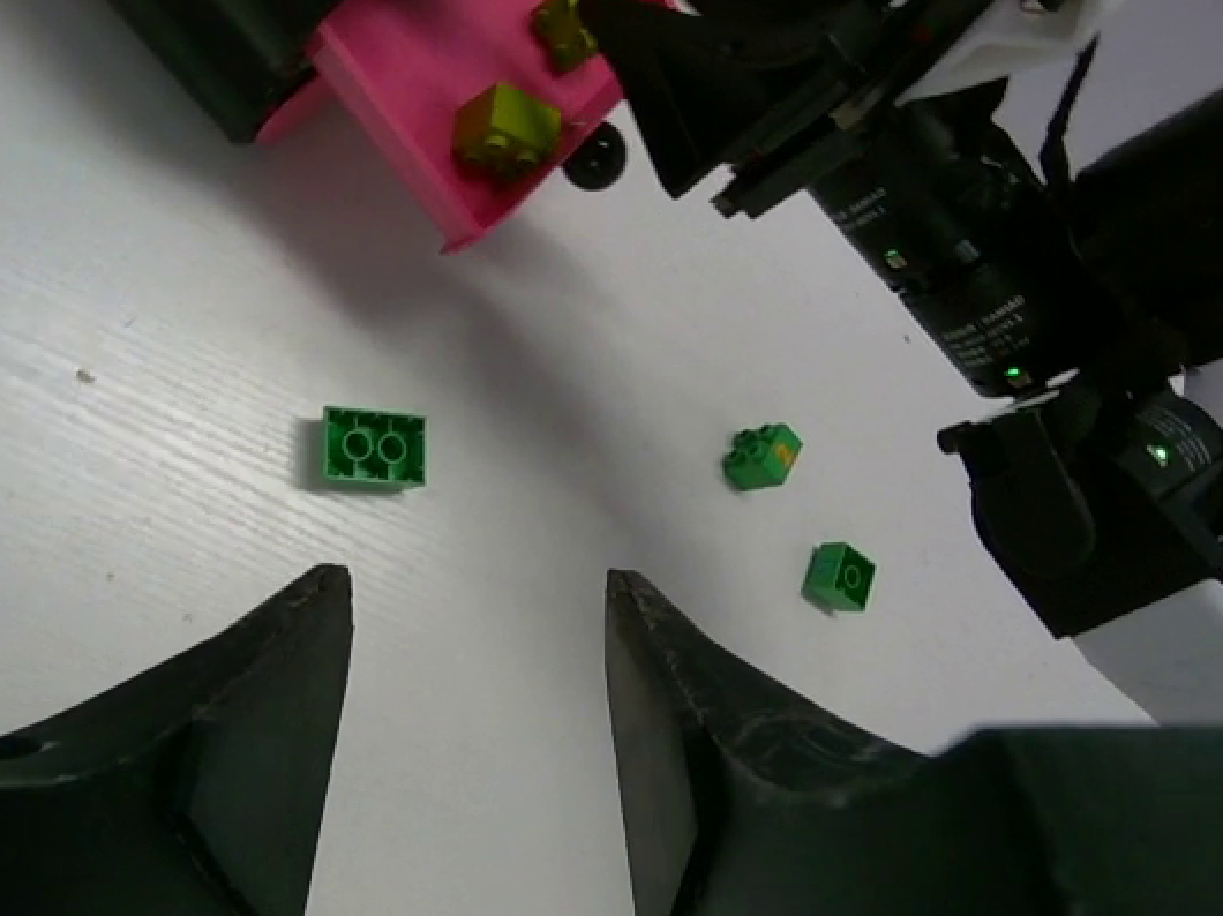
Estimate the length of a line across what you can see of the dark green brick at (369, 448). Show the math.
Actual size ~ 4.6 cm
Edges: (321, 448), (425, 448)
Size in the image = 425 - 321 = 104 px
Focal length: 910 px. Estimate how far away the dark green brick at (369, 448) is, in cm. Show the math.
Depth = focal length * actual size / size in the image = 910 * 4.6 / 104 = 40.2 cm
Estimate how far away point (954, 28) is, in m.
0.24
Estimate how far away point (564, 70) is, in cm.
41.2
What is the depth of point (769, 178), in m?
0.30
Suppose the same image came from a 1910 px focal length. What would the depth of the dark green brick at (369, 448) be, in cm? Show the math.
Depth = focal length * actual size / size in the image = 1910 * 4.6 / 104 = 84.5 cm
